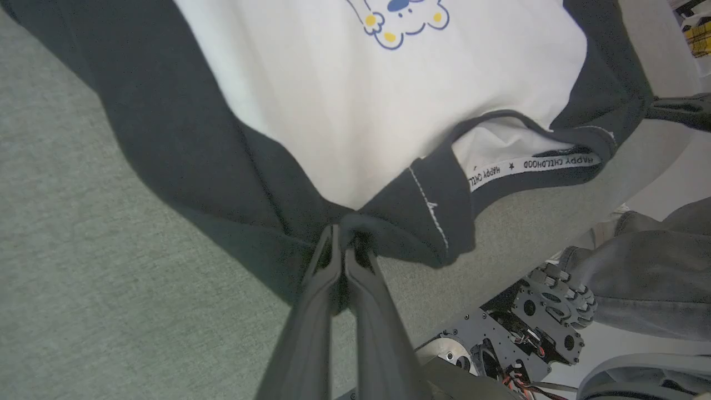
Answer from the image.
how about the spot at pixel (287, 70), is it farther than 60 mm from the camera Yes
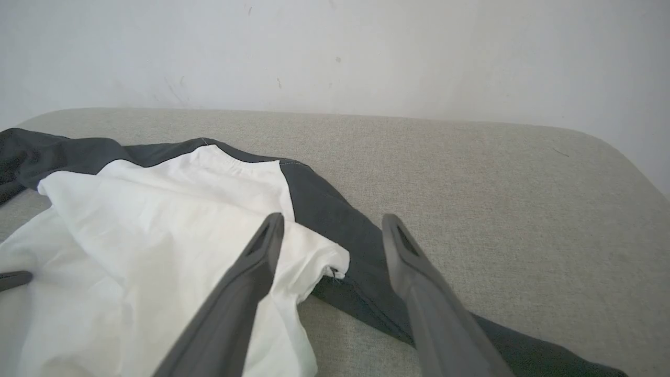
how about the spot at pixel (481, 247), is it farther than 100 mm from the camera Yes
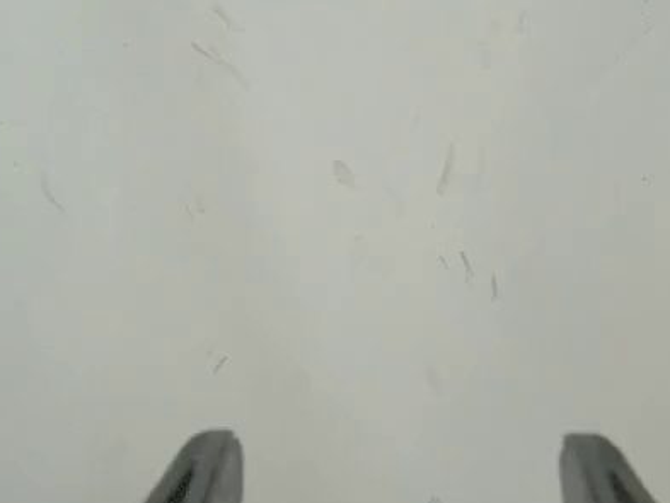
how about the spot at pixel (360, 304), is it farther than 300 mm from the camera Yes
